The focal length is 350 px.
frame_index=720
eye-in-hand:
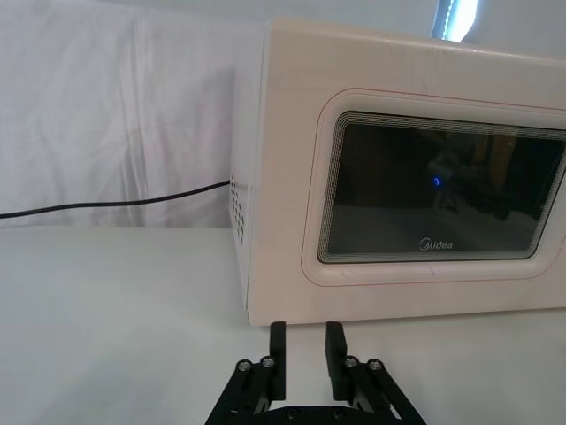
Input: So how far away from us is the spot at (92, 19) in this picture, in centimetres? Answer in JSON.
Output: {"estimate_cm": 47.3}
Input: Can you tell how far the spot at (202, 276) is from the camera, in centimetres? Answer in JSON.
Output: {"estimate_cm": 40.0}
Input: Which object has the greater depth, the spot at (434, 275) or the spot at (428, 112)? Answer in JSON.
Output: {"estimate": "spot at (434, 275)"}
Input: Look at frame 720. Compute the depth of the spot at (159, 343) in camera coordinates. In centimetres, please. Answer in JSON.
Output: {"estimate_cm": 29.8}
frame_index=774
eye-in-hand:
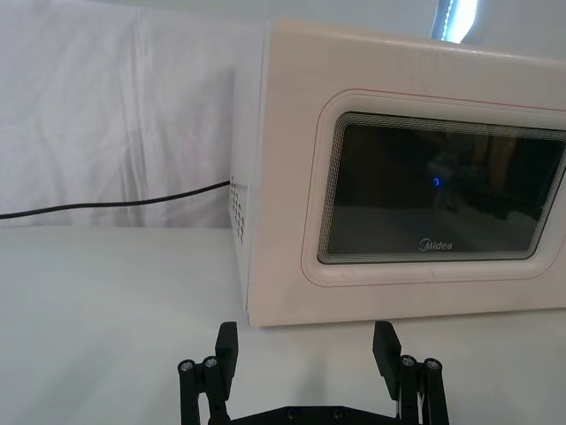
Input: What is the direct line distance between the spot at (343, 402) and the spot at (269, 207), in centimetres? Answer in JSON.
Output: {"estimate_cm": 15.3}
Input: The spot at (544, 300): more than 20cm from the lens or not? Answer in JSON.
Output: {"estimate": true}
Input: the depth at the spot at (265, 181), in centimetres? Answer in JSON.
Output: {"estimate_cm": 25.1}
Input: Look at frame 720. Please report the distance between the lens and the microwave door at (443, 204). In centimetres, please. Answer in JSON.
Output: {"estimate_cm": 30.1}
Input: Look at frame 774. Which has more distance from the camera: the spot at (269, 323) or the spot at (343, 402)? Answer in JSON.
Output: {"estimate": "spot at (269, 323)"}
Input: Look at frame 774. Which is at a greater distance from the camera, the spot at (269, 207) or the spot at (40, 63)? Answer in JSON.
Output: {"estimate": "spot at (40, 63)"}
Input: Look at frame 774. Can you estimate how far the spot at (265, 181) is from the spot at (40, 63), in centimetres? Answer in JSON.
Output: {"estimate_cm": 43.2}
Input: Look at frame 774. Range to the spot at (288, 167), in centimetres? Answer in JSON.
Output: {"estimate_cm": 25.1}
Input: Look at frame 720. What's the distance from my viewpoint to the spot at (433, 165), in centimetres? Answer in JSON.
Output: {"estimate_cm": 28.3}
